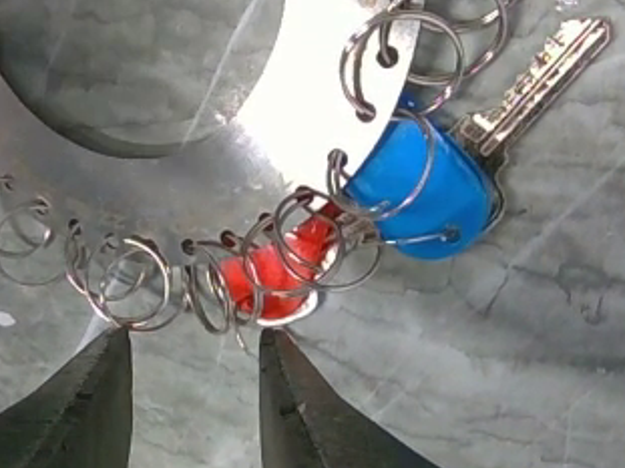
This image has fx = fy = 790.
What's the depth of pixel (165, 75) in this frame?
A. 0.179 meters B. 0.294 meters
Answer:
A
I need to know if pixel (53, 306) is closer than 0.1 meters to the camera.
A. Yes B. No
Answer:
B
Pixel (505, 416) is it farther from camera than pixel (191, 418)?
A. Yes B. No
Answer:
B
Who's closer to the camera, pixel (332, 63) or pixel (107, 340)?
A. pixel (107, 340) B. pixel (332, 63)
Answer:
A
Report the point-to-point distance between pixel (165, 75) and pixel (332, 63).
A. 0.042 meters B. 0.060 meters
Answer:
A
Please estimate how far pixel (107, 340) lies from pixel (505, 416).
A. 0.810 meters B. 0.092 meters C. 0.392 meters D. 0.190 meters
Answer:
B
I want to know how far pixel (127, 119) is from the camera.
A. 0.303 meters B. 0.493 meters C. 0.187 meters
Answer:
C
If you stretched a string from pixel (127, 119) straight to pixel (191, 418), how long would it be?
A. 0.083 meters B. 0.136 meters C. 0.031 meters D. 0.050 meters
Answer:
A
